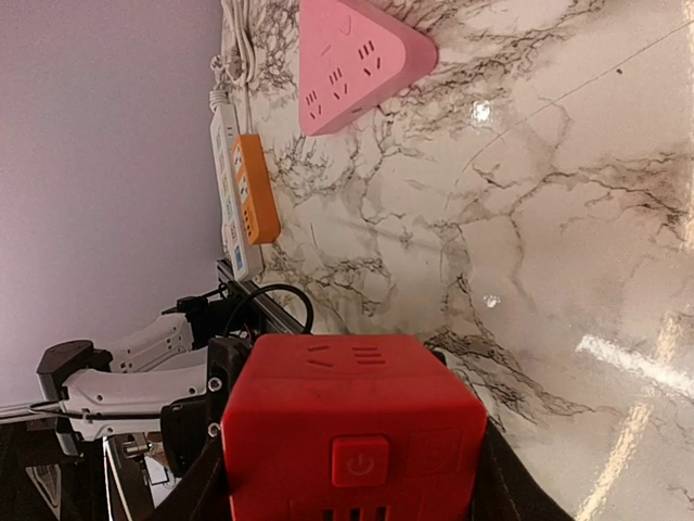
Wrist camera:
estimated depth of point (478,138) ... 20.5 cm.
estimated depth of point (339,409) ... 7.3 cm.
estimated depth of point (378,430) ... 7.3 cm.
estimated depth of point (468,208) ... 22.0 cm.
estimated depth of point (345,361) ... 10.0 cm.
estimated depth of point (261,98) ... 49.0 cm.
